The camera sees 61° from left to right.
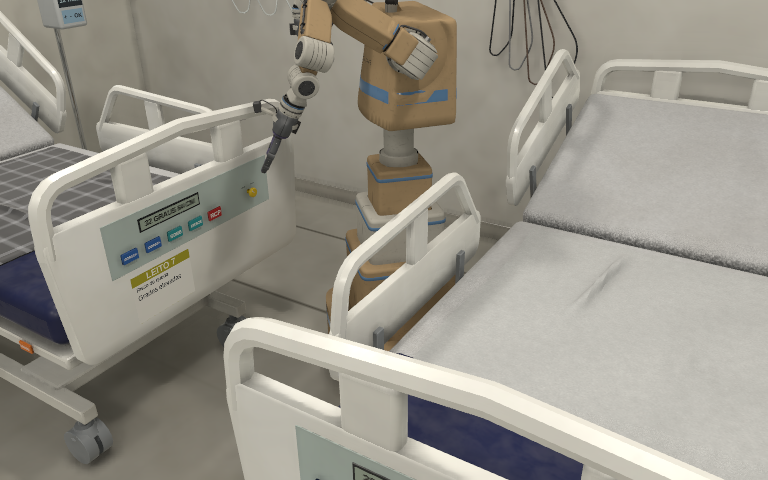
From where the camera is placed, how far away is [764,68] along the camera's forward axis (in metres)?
2.303

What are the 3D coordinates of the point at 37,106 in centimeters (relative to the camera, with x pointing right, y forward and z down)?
(-151.4, 284.3, -58.3)

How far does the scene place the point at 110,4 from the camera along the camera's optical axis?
3969 millimetres

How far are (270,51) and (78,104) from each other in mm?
1272

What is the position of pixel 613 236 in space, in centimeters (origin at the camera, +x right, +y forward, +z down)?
(70.7, 200.5, -1.1)

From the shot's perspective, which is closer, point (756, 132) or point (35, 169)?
point (756, 132)

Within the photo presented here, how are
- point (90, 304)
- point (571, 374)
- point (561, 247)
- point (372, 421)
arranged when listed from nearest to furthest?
point (372, 421), point (571, 374), point (90, 304), point (561, 247)

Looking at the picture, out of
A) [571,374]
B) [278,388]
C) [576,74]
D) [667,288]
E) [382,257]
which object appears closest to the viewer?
[278,388]

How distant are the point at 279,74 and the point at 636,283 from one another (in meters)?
2.546

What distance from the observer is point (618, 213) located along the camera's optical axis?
2045 millimetres

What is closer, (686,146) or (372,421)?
(372,421)

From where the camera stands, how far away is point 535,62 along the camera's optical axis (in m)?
2.881

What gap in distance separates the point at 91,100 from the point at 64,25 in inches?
39.09

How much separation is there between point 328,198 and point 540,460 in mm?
2799

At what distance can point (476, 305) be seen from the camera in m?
1.643

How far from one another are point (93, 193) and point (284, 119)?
3.467ft

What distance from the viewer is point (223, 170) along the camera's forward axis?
188.2 cm

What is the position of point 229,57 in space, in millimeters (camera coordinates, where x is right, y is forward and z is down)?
(-908, 3823, -1072)

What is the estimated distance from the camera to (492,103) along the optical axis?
306.6cm

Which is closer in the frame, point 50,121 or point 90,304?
point 90,304

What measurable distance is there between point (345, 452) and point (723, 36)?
2293 millimetres

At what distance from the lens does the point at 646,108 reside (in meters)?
2.393

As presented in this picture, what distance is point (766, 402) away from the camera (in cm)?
131.0
